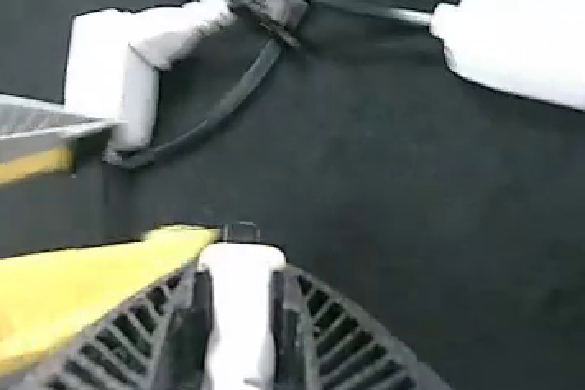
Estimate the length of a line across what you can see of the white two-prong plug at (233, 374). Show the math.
Actual span ≈ 1.1 cm
Opposite edges: (206, 374), (273, 374)
Span in pixels = 273 - 206 = 67 px
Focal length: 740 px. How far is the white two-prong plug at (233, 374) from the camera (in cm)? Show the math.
Depth = focal length * actual span / span in pixels = 740 * 1.1 / 67 = 12.1 cm
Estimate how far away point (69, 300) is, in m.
0.146
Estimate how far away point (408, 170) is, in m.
0.243
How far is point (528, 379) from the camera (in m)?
0.206
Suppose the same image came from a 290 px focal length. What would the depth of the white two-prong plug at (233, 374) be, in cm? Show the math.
Depth = focal length * actual span / span in pixels = 290 * 1.1 / 67 = 4.8 cm
